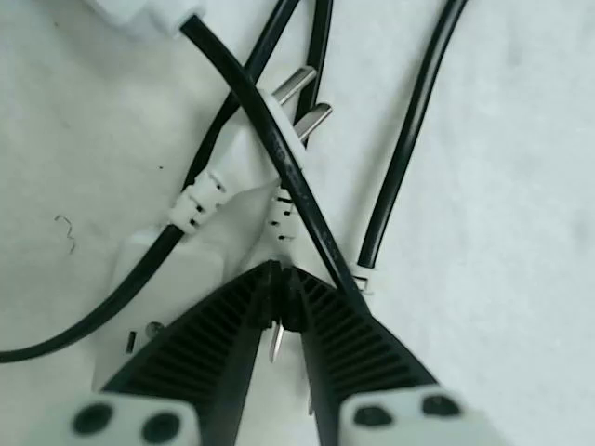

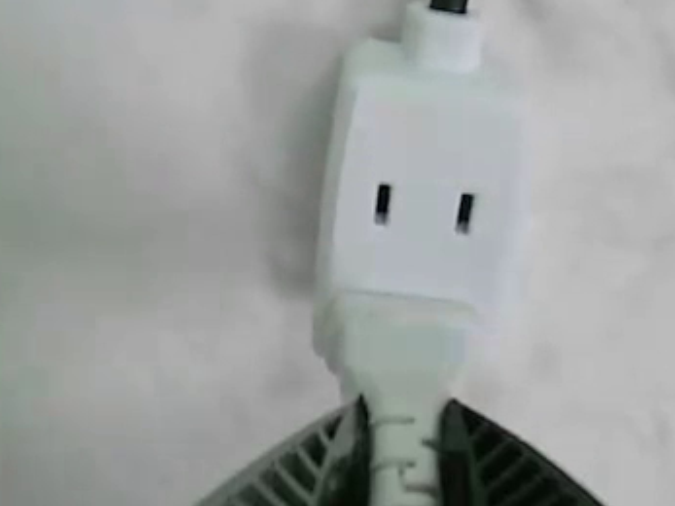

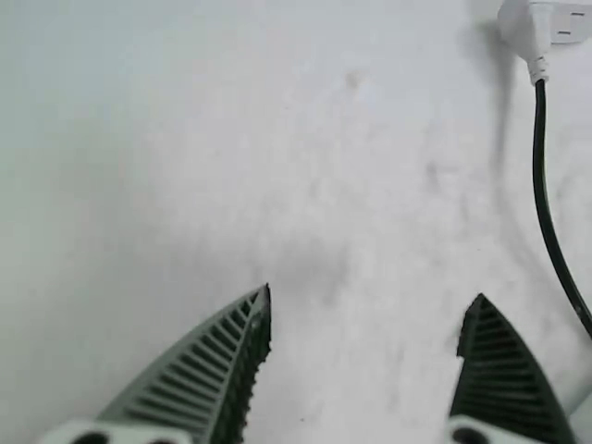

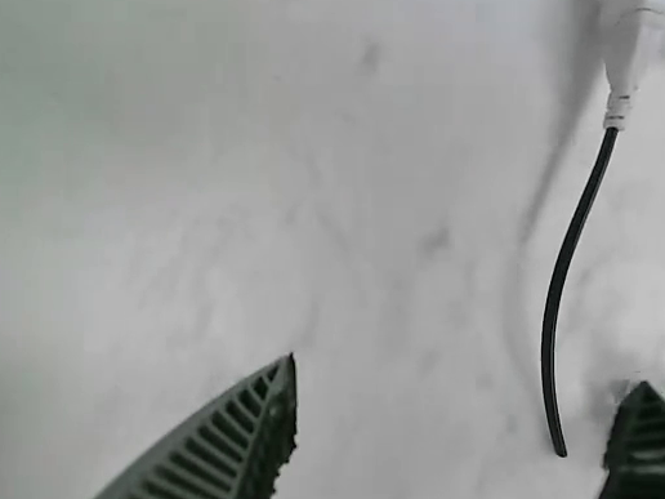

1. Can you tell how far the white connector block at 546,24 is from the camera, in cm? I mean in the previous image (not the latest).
The distance from the camera to the white connector block at 546,24 is 20.2 cm.
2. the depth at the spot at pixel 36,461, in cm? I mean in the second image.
As far as I can tell, the spot at pixel 36,461 is 16.7 cm from the camera.
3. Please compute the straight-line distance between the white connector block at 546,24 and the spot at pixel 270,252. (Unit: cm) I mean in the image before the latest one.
The actual distance between the white connector block at 546,24 and the spot at pixel 270,252 is close to 17.3 cm.
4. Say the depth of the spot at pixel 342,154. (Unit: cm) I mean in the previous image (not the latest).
The spot at pixel 342,154 lies at roughly 21.0 cm from the camera.
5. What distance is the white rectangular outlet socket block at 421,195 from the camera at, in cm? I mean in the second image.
Seen from the camera, the white rectangular outlet socket block at 421,195 lies at a depth of 12.3 cm.
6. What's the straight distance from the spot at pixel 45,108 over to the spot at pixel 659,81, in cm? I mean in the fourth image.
A straight line from the spot at pixel 45,108 to the spot at pixel 659,81 would be 23.0 cm long.
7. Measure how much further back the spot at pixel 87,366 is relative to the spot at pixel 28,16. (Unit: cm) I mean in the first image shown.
The distance from the camera to the spot at pixel 87,366 minus the distance to the spot at pixel 28,16 comes out to 2.2 cm.
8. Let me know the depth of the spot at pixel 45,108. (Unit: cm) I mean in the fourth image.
The spot at pixel 45,108 sits 21.2 cm from the camera.
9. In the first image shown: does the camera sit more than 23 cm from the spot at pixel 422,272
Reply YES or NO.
NO
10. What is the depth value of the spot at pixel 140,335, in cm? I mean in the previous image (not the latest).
From the lens, the spot at pixel 140,335 is about 18.5 cm away.
